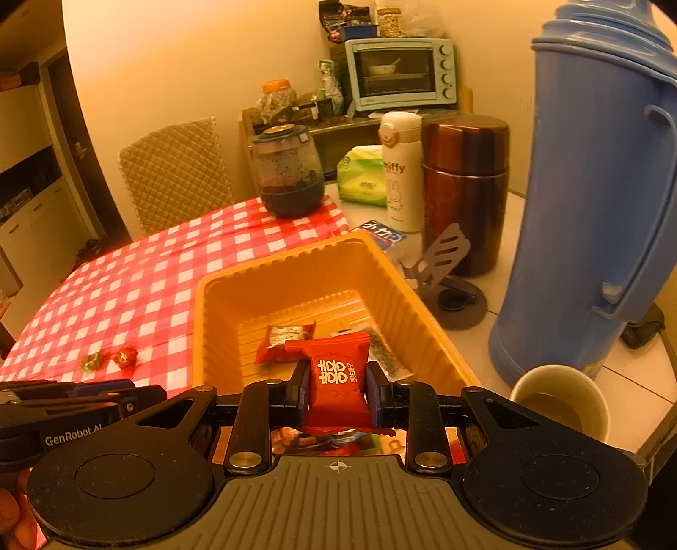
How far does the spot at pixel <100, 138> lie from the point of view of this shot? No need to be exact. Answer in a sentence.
Relative to the camera, the spot at pixel <100, 138> sits at a depth of 1029 millimeters.
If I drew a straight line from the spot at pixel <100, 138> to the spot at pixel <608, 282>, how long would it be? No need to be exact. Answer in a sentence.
The distance from the spot at pixel <100, 138> to the spot at pixel <608, 282> is 1695 millimeters.
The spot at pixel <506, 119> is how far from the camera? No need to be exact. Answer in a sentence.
From where the picture was taken, the spot at pixel <506, 119> is about 885 millimeters away.
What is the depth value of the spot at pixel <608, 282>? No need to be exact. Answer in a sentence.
The spot at pixel <608, 282> has a depth from the camera of 147 millimeters.
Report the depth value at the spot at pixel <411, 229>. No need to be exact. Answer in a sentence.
As far as I can tell, the spot at pixel <411, 229> is 477 millimeters from the camera.
